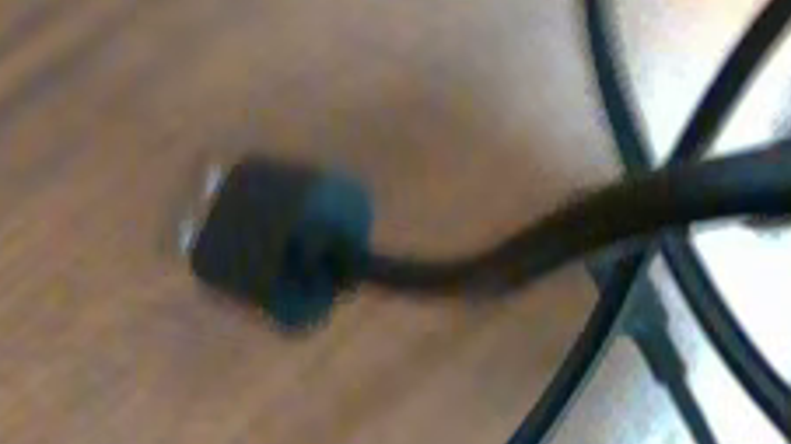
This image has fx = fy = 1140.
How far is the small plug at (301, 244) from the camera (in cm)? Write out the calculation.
Actual size ~ 3.1 cm
Opposite edges: (208, 193), (355, 275)
Size in pixels = sqrt((355 - 208)**2 + (275 - 193)**2) = 168 px
Distance from the camera = focal length * actual size / size in pixels = 1140 * 3.1 / 168 = 21.0 cm
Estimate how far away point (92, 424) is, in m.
0.19
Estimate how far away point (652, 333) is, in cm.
23.9
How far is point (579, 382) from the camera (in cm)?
23.0
